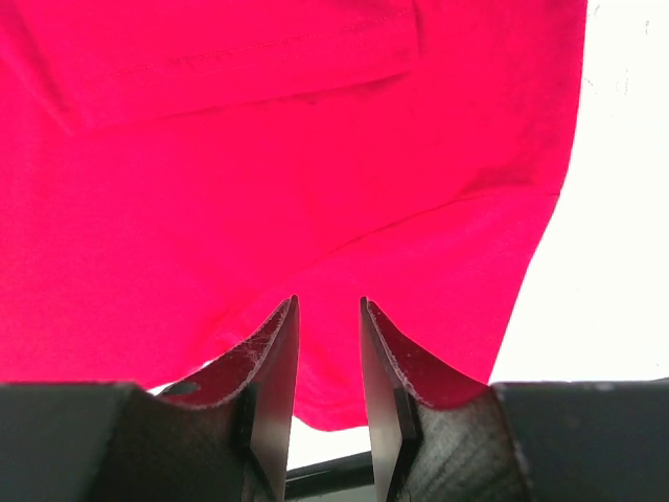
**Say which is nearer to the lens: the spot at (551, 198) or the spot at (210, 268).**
The spot at (551, 198), I think.

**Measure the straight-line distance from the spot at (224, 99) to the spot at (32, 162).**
Around 114 millimeters.

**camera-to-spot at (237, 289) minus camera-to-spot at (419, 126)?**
by 55 millimeters

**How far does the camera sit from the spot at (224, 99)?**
I'd estimate 185 millimeters.

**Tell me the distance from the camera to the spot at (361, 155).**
Looks like 192 millimeters.

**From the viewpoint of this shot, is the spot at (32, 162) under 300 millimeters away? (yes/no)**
Yes.

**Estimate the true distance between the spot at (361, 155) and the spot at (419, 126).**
About 29 millimeters, straight-line.

